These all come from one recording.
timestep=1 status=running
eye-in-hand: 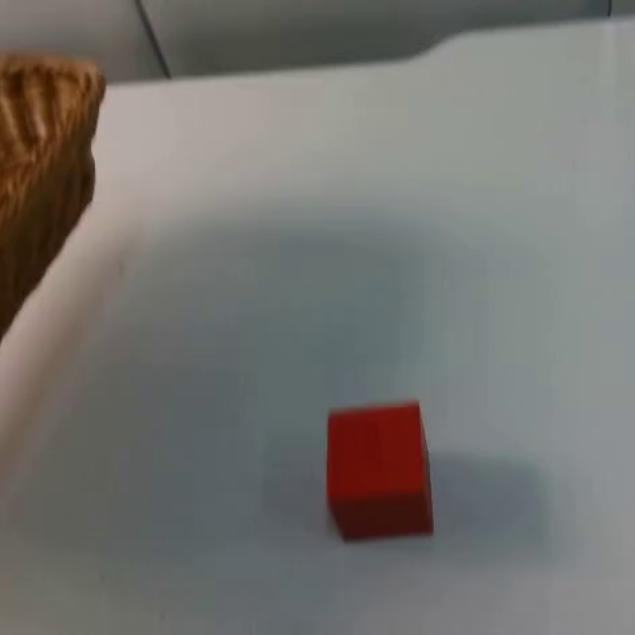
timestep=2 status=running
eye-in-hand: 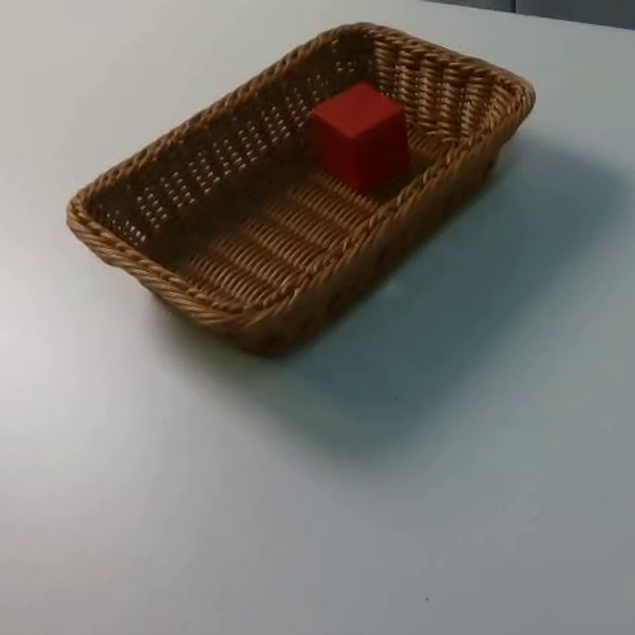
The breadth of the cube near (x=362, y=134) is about 73 millimeters.
